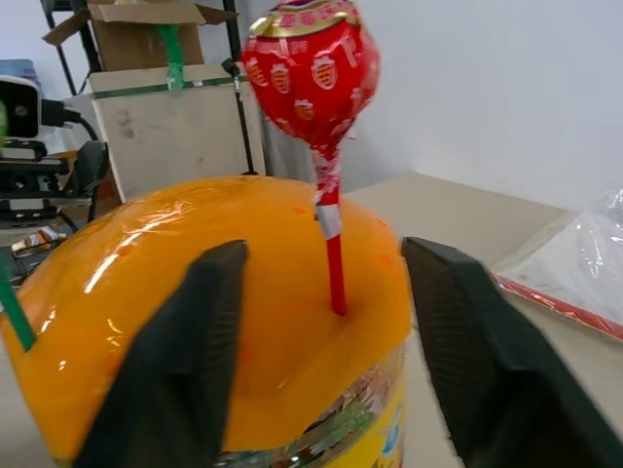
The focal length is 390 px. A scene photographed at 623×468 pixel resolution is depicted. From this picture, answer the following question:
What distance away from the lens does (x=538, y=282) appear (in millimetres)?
381

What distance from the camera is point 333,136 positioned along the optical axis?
0.275ft

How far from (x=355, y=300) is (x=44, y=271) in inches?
4.43

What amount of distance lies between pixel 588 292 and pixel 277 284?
36.7 centimetres

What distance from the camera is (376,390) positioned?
0.115 m

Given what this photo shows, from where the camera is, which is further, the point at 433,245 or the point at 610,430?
the point at 433,245

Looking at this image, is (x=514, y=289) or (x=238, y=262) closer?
(x=238, y=262)

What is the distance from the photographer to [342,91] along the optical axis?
0.255 feet

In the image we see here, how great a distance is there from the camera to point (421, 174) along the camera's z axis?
2.678ft

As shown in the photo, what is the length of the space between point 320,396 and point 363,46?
0.277 feet

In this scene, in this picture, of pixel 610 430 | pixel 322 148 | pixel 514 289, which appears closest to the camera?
pixel 610 430

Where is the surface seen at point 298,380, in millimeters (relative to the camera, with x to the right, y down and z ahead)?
(-2, 38, 100)

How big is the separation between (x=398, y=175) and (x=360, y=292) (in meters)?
0.764

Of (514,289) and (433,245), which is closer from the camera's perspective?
(433,245)

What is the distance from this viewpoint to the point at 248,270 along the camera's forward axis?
0.374 ft

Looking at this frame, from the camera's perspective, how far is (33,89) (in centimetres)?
24.6

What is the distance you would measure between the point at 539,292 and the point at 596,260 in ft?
0.253

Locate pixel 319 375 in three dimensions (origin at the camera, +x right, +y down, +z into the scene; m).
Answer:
(0.004, 0.038, 0.102)

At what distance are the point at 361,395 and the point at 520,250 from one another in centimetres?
41.1

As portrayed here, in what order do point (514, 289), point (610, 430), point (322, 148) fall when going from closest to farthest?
point (610, 430)
point (322, 148)
point (514, 289)

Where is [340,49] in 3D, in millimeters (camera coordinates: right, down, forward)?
(7, -37, 76)

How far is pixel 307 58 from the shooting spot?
7.6 centimetres

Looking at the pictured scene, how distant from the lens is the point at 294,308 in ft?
0.354
